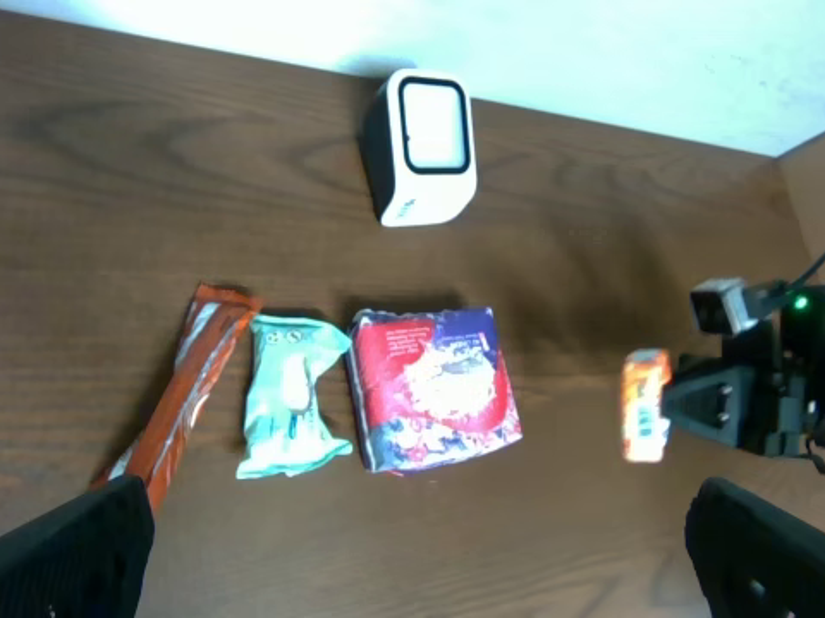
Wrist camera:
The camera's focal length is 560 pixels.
Operator: Is the bar wrapper at pixel (435, 405) less than 60 centimeters from where the fingers end?
1) No
2) Yes
Robot: 2) Yes
